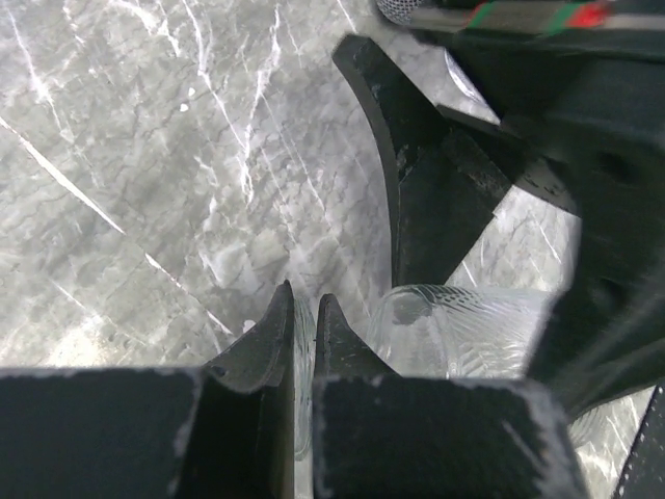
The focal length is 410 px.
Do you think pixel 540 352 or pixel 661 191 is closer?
pixel 661 191

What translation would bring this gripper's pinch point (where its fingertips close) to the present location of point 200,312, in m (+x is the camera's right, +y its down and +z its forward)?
(-0.059, 0.012, 0.051)

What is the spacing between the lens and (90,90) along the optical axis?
20.3cm

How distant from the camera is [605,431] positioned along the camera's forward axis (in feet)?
0.91

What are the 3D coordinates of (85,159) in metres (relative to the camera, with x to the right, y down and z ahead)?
(-0.119, -0.045, 0.196)

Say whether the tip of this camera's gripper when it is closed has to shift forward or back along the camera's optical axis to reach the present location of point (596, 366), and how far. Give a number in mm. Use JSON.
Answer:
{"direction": "back", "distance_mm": 45}

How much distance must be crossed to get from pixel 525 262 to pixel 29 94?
0.995 ft

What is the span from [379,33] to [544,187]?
180 millimetres

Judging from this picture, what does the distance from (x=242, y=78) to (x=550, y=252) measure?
9.35 inches

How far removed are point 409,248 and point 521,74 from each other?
0.295 ft

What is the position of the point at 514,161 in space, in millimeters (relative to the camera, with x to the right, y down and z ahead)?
(68, -34, 150)

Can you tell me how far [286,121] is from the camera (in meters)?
0.24

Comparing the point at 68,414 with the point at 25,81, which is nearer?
the point at 68,414

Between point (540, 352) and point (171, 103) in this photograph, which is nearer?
point (540, 352)

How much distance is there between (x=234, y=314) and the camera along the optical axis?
0.676ft

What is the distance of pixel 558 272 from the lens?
28.9 cm

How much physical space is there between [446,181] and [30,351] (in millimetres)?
190

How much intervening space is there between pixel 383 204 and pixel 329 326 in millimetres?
155

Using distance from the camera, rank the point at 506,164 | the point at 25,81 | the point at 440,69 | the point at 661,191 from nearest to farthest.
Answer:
the point at 661,191
the point at 506,164
the point at 25,81
the point at 440,69

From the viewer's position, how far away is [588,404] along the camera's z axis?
123mm

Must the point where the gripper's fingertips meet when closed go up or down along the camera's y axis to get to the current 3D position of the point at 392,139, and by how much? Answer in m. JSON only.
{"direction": "up", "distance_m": 0.058}

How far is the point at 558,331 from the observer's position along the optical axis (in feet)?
0.34

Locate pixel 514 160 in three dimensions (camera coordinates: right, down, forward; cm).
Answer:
(6.8, -3.4, 14.9)

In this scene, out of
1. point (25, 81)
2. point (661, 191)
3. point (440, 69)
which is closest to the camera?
point (661, 191)

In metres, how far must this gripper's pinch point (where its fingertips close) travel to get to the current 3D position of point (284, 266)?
0.07

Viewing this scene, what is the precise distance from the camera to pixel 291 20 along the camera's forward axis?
9.92 inches

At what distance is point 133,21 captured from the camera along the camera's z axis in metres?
0.22
